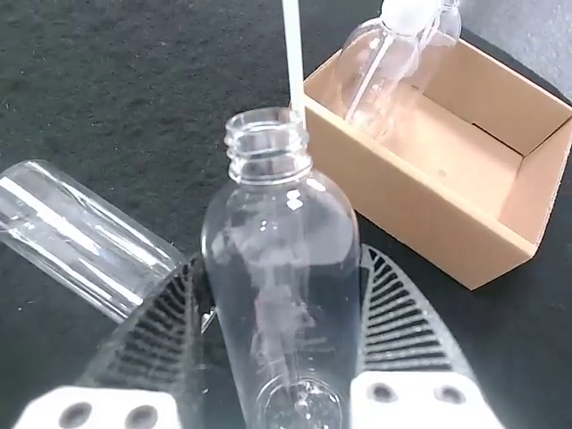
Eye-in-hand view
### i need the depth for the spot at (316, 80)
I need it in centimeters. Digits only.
24.3

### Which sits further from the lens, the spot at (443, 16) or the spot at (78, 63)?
spot at (78, 63)

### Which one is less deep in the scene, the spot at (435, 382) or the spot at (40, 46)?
spot at (435, 382)

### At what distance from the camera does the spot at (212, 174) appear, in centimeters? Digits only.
24.9

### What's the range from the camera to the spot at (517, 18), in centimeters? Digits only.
54.7

